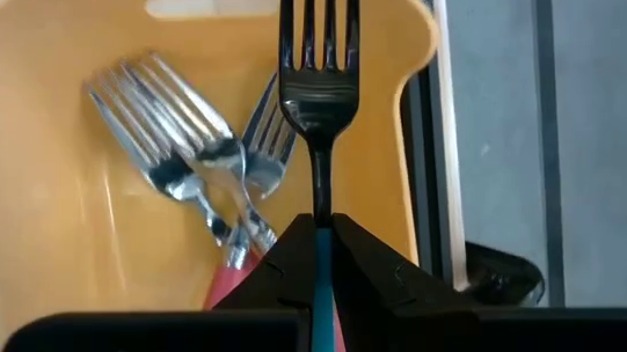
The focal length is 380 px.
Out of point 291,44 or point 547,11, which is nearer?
point 291,44

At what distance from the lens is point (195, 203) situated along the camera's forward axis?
17.4 cm

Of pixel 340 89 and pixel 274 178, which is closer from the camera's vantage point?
pixel 340 89

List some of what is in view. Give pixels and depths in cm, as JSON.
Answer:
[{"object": "teal-handled fork", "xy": [319, 94], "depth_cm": 10.3}]

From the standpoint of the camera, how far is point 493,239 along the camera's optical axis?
4.296 feet

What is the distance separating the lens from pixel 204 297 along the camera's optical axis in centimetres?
17.5

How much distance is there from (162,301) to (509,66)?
1434 millimetres

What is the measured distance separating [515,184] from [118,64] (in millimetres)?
1418

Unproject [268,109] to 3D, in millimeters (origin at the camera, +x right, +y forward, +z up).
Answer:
(-22, 179, 32)

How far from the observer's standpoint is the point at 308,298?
2.48 inches

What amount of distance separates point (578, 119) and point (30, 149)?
170.5 cm

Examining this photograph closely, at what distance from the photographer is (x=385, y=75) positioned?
0.154 meters

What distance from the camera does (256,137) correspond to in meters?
0.177

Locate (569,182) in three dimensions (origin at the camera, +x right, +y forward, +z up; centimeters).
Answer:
(93.6, 142.2, -2.3)

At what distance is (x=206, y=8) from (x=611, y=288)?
1872 millimetres

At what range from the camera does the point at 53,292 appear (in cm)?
12.3

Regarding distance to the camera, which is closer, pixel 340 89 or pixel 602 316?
pixel 602 316

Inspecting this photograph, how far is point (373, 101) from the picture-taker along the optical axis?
16.7cm
